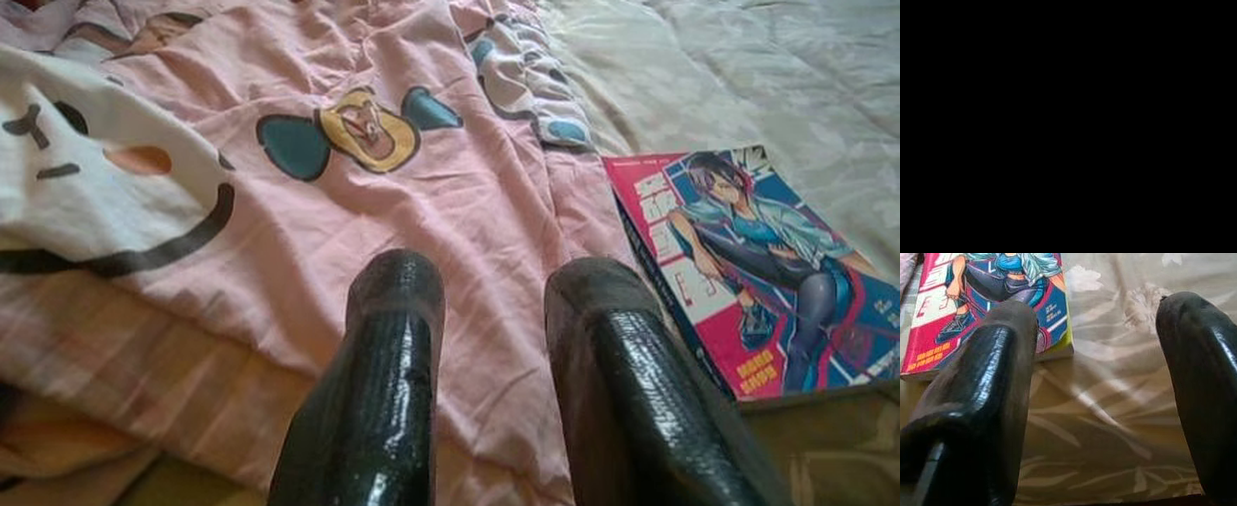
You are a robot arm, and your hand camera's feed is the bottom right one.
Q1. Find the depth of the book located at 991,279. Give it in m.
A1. approx. 0.322 meters

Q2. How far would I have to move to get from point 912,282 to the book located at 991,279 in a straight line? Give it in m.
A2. approx. 0.085 meters

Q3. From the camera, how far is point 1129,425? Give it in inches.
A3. approx. 11.2 inches

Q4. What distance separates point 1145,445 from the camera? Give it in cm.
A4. approx. 30.5 centimeters

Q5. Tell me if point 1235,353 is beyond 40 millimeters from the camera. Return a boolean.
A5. true

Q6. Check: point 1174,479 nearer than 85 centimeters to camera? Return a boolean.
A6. true

